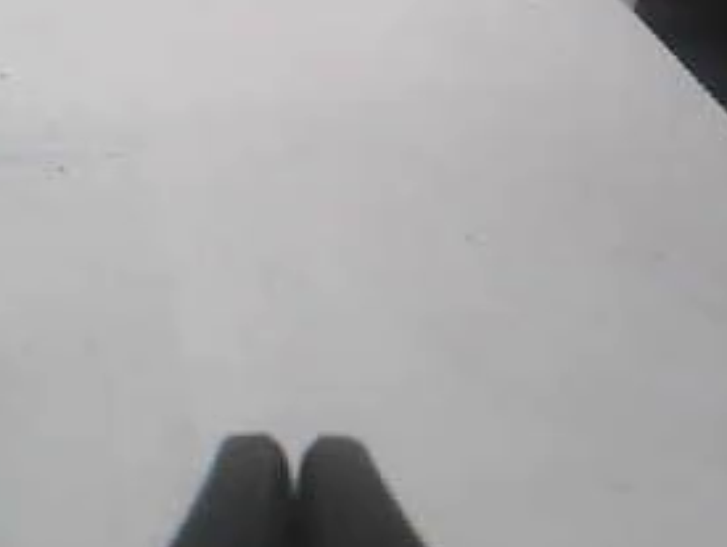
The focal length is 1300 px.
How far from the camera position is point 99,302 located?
40.8 cm

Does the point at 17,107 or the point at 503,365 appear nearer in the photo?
the point at 503,365

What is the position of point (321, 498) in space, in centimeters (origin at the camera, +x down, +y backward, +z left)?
(1.8, -10.4, 0.3)

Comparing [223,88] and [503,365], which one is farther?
[223,88]

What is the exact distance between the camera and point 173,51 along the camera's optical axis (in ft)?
1.815

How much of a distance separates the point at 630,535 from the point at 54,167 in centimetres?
25.1

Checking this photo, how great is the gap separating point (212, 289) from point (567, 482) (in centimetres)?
13.0

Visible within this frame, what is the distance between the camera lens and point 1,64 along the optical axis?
54.1 centimetres

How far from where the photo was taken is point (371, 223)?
1.455ft

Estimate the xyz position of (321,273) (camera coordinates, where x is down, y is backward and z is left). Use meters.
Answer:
(0.000, -0.419, 0.014)

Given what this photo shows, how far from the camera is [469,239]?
17.18 inches

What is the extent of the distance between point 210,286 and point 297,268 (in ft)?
0.096

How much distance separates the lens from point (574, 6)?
0.591 m

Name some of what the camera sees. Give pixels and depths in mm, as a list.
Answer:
- table [220, 141]: 490 mm

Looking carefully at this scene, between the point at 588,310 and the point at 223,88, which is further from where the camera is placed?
the point at 223,88

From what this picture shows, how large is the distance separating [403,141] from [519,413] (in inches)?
6.08

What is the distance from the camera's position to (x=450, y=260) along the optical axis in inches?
16.79

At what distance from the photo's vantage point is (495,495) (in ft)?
1.120
